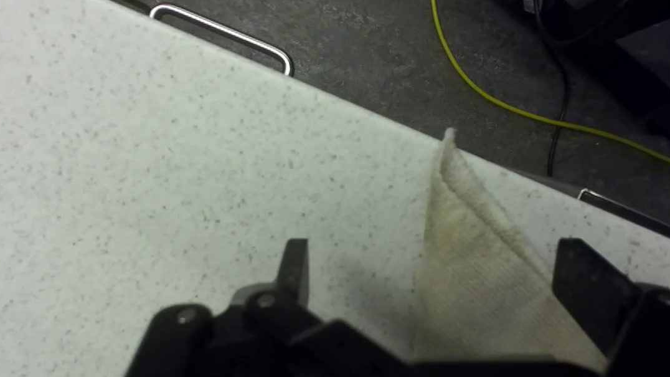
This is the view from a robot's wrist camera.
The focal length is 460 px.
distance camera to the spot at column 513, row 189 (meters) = 0.184
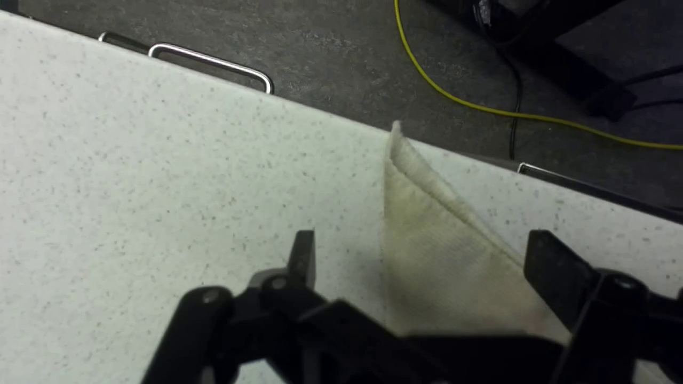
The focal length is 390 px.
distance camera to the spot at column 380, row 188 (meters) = 0.194
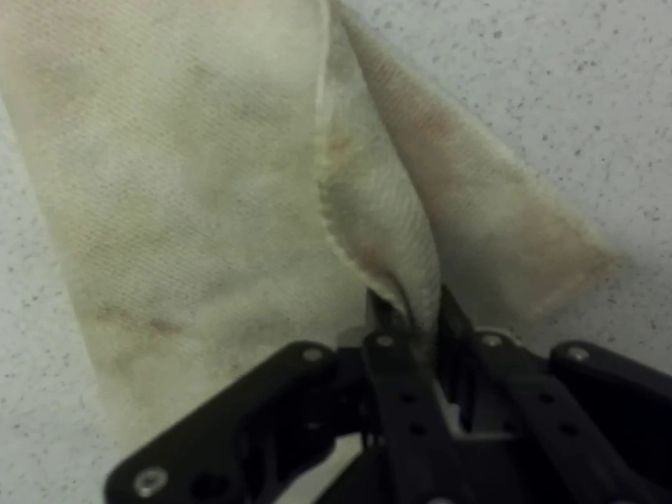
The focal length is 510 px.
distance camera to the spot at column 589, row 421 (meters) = 0.094
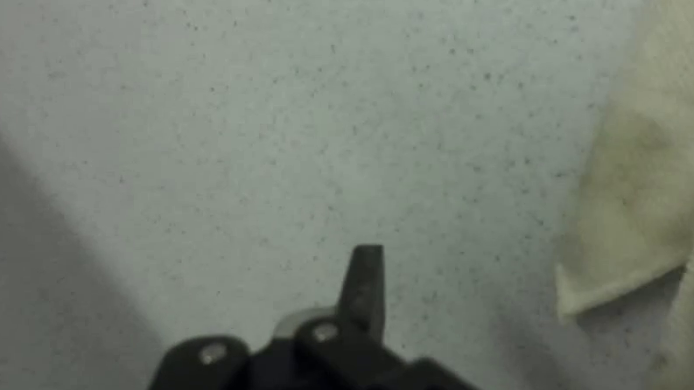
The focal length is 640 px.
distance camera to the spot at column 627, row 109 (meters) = 0.187
